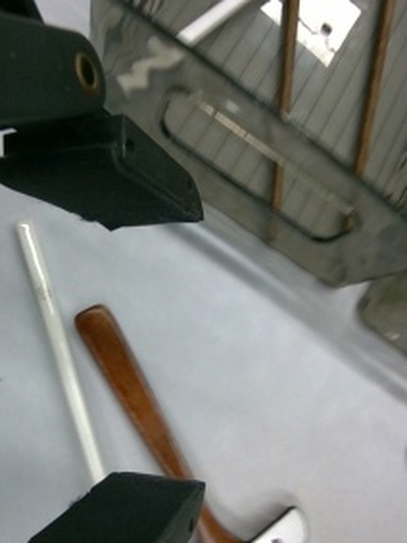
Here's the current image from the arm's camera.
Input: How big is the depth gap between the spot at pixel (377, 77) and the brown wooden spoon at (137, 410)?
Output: About 7.6 centimetres further away.
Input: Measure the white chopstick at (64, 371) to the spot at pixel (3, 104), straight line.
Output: Around 13.8 centimetres.
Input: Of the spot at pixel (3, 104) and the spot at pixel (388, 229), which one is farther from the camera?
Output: It would be the spot at pixel (388, 229).
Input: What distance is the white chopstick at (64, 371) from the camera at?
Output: 17.0 centimetres, roughly.
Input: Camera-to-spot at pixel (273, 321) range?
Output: It's roughly 20.4 centimetres from the lens.
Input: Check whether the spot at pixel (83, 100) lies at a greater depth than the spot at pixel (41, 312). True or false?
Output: False
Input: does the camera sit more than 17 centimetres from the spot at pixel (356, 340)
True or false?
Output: True
